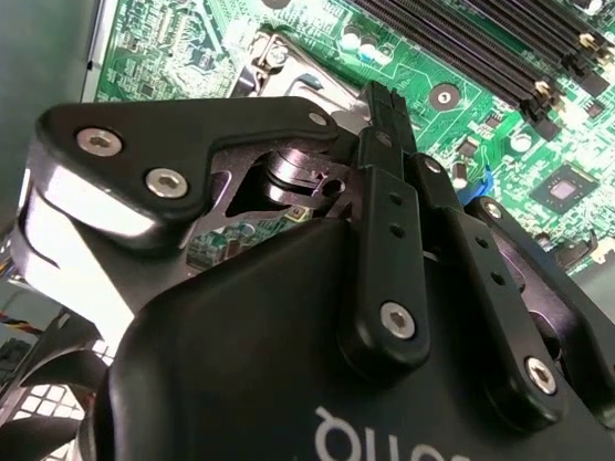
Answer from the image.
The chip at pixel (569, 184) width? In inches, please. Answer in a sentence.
Side to side, the width of the chip at pixel (569, 184) is about 0.9in.
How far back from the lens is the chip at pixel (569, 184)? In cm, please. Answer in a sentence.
The distance between the lens and the chip at pixel (569, 184) is 19.5cm.
